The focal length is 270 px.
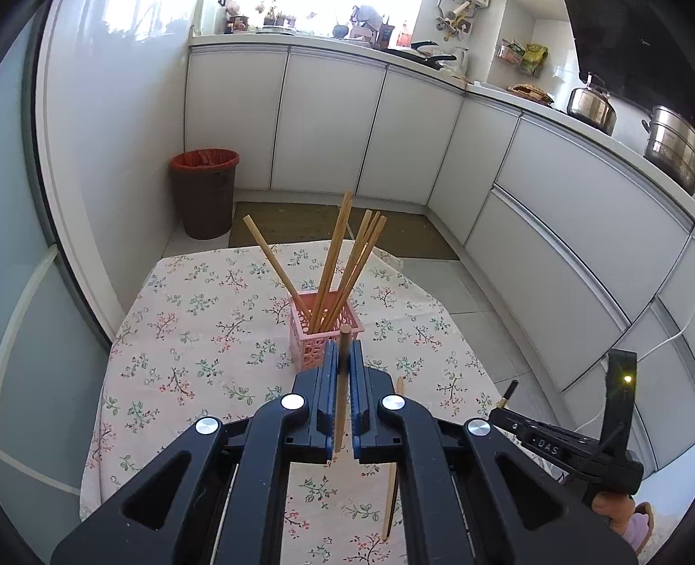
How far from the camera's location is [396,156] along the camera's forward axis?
116.9 centimetres

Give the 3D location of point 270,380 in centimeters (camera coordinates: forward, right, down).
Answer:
(35.1, -10.6, 13.5)

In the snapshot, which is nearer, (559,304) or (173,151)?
(559,304)

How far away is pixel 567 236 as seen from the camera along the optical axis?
623 mm

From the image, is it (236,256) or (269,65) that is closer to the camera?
(236,256)

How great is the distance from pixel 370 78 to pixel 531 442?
47.56 inches

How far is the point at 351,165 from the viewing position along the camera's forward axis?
1.17 meters

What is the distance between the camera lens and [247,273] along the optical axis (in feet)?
1.59

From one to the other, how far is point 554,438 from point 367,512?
0.23 metres

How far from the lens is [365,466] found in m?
0.28

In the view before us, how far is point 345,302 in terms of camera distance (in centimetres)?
35.3

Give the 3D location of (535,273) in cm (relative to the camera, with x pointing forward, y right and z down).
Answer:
(75.8, 62.4, -2.9)

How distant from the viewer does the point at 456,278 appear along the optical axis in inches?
43.29

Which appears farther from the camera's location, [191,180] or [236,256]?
[191,180]

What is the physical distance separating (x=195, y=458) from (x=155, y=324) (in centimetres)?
42.3

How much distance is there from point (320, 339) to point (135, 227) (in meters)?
0.68

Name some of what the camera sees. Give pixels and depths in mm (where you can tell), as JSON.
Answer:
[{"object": "steel kettle", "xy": [591, 104]}, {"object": "steel stockpot", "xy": [672, 147]}, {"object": "floral tablecloth", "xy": [190, 329], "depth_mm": 376}, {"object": "brown waste bin", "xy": [206, 193], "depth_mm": 828}, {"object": "brown floor mat", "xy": [301, 227], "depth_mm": 1128}]

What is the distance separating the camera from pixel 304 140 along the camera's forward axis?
103.6 centimetres
